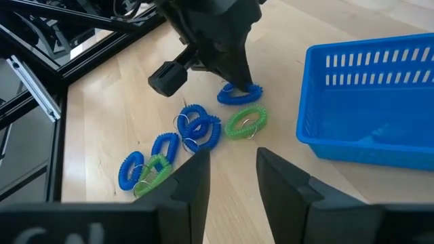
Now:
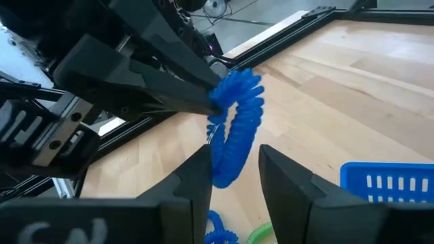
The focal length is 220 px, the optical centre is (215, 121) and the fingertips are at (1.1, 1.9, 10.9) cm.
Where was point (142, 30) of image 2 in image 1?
out of view
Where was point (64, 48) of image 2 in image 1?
out of view
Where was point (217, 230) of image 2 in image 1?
[201, 115]
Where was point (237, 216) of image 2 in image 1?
[218, 105]
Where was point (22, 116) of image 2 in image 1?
out of view
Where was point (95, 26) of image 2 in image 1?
out of view
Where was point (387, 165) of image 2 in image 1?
[344, 43]
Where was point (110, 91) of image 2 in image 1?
out of view
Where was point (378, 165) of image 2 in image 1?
[336, 44]
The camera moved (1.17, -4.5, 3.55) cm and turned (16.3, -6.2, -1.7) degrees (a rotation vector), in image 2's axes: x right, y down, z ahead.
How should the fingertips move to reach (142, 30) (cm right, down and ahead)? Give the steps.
Match in image 1: out of view, so can't triangulate
Estimated depth ≈ 10.9 cm
Right of the camera = (x - centre x) · depth / focal length = (142 - 215) · 10.9 / 220 = -3.6 cm
Down from the camera = (y - centre y) · depth / focal length = (30 - 121) · 10.9 / 220 = -4.5 cm
Offset = (right, down, depth) - fingertips = (-3.6, -4.5, 10.9) - (1.1, 1.9, 10.9) = (-4.7, -6.4, 0.0) cm
Would closing now pinch that exact spot? no
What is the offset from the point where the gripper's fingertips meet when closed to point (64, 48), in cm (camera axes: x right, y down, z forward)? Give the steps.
Match in image 1: out of view, so can't triangulate
Estimated depth ≈ 11.6 cm
Right of the camera = (x - centre x) · depth / focal length = (64 - 215) · 11.6 / 220 = -8.0 cm
Down from the camera = (y - centre y) · depth / focal length = (48 - 121) · 11.6 / 220 = -3.8 cm
Offset = (right, down, depth) - fingertips = (-8.0, -3.8, 11.6) - (1.1, 1.9, 10.9) = (-9.1, -5.7, 0.7) cm
Would closing now pinch that exact spot? no
